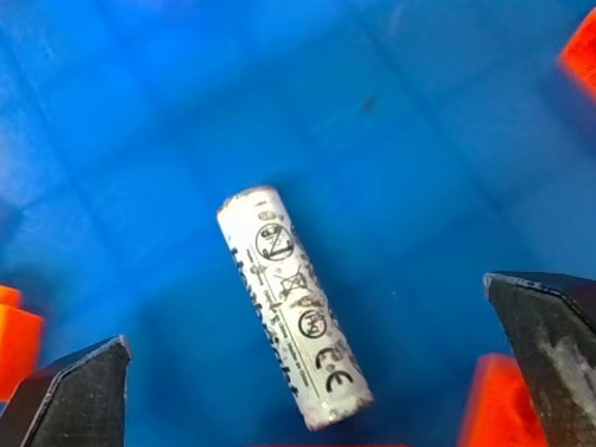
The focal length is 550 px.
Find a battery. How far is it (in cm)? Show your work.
Position in the image: (293, 326)
Edges: (240, 192), (343, 418)
Size in pixels = √((343 - 240)² + (418 - 192)²) = 248 px
Real size ≈ 5.3 cm
Distance from the camera = focal length · real size / size in pixels = 550 · 5.3 / 248 = 11.8 cm
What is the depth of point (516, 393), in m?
0.107
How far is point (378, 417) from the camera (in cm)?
12.2
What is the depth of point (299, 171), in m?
0.135
